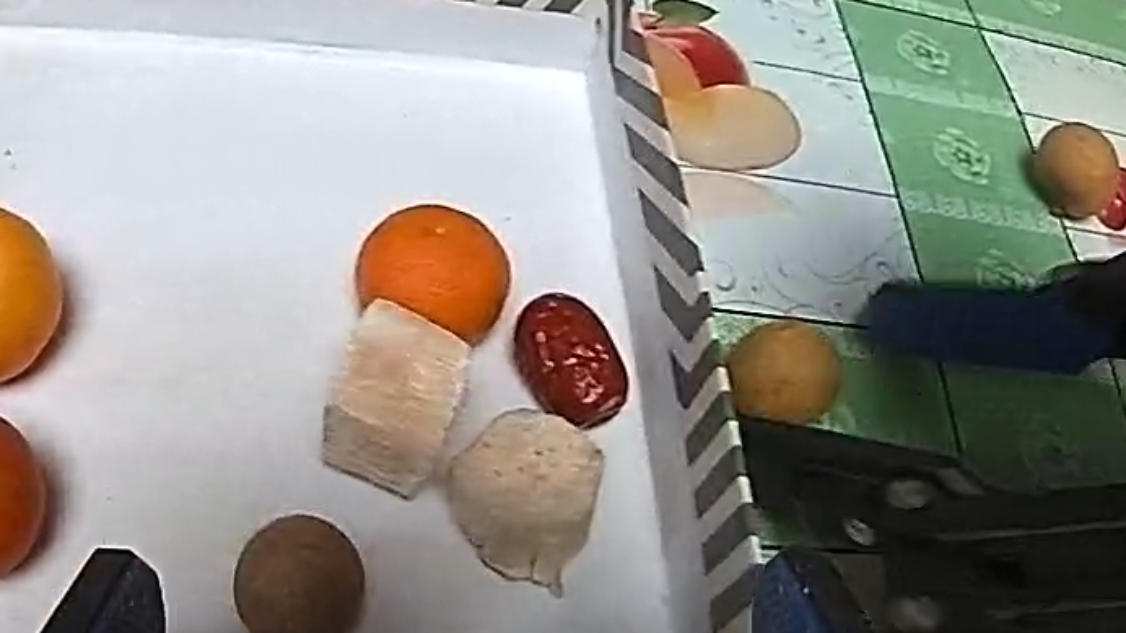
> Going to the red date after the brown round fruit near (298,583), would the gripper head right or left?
Right.
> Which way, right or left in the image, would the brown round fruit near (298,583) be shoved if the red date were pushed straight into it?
Left.
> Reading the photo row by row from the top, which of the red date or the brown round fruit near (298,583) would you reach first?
The red date.
